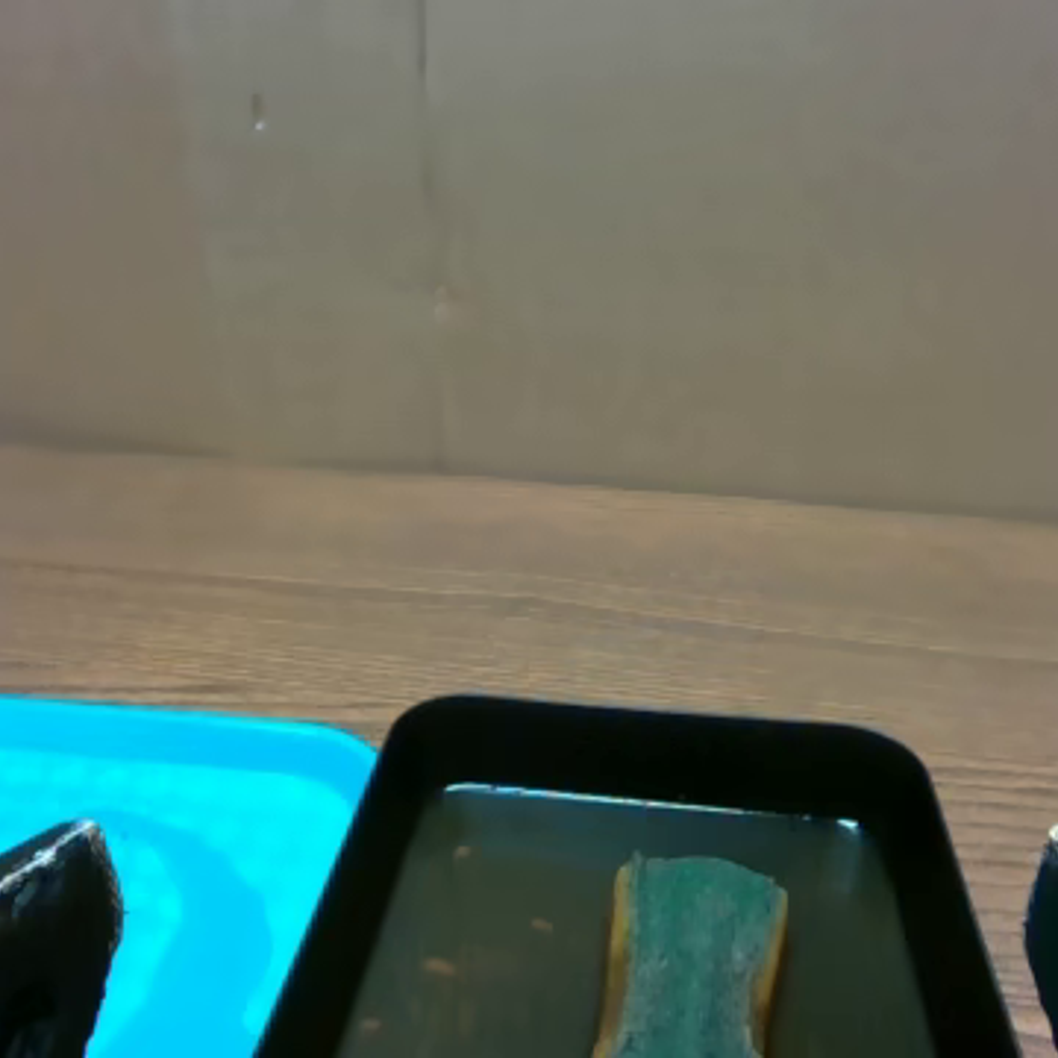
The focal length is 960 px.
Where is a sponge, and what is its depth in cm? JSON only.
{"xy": [697, 924], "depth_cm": 27.0}
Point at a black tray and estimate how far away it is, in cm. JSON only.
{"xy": [521, 789], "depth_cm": 36.3}
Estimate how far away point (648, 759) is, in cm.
35.2
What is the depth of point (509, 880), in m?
0.325
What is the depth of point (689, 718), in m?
0.345
